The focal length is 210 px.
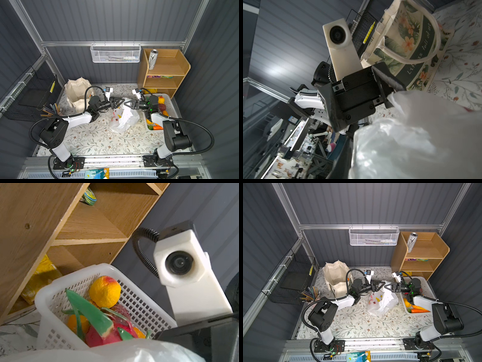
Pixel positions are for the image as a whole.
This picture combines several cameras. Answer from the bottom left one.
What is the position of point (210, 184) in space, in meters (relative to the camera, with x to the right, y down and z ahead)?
(0.249, -0.226, 0.540)

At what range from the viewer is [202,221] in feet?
1.847

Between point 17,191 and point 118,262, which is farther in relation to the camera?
point 118,262

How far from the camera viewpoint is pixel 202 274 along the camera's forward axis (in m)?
0.154

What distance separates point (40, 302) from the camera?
0.328 m

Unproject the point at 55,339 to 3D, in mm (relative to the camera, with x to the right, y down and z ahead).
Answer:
(-89, 93, 340)

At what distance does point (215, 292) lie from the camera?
16.1 centimetres

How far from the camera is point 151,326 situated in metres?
0.533

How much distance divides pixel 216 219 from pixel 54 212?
1.406 ft

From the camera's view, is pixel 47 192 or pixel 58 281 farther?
pixel 58 281

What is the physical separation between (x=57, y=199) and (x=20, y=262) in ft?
0.340

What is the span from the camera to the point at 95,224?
0.509 m

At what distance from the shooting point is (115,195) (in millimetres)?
598

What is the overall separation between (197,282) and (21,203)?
0.274 meters

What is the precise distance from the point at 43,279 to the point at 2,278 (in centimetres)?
11.8

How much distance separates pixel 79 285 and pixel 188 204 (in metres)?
0.362

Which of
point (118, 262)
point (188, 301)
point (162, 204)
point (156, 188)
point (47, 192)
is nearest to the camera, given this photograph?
point (188, 301)

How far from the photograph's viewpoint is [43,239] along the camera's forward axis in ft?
1.062

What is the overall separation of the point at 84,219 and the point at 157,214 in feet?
0.748

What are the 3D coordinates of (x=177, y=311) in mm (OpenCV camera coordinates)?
(52, 32, 178)

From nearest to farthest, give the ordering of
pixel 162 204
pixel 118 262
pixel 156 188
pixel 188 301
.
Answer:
1. pixel 188 301
2. pixel 156 188
3. pixel 162 204
4. pixel 118 262

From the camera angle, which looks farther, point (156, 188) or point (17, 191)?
point (156, 188)

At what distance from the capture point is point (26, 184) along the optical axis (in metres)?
0.321
